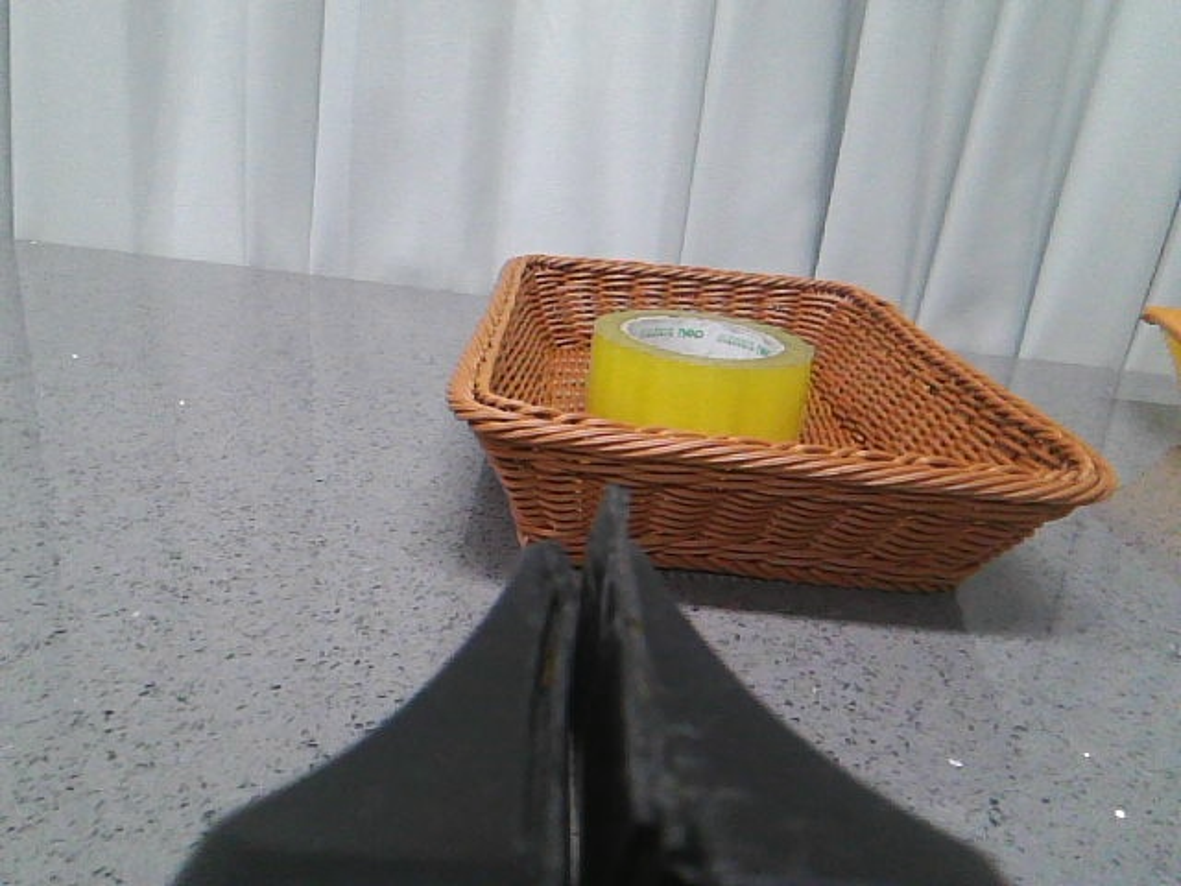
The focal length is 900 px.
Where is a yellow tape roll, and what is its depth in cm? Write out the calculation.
Pixel: (687, 370)
Endpoints: (592, 359), (806, 386)
Span in pixels = sqrt((806 - 592)**2 + (386 - 359)**2) = 216 px
Real span ~ 10.3 cm
Distance = focal length * real span / span in pixels = 900 * 10.3 / 216 = 42.9 cm
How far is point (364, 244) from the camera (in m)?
0.79
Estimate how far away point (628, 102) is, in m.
0.74
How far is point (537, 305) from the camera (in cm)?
60.4
